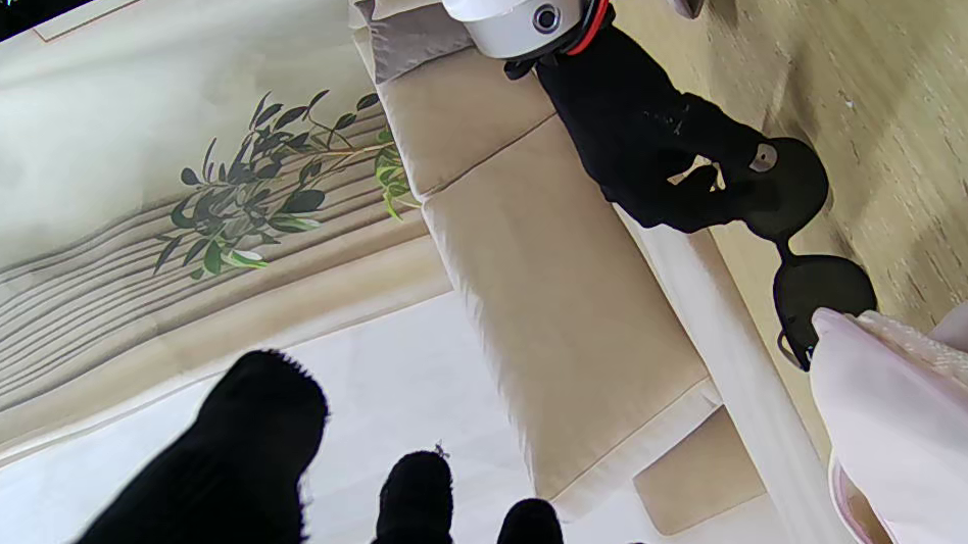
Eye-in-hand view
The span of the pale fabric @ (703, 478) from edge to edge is 7.4 cm.
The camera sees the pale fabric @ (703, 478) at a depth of 54.7 cm.
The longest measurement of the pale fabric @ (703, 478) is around 11.4 cm.
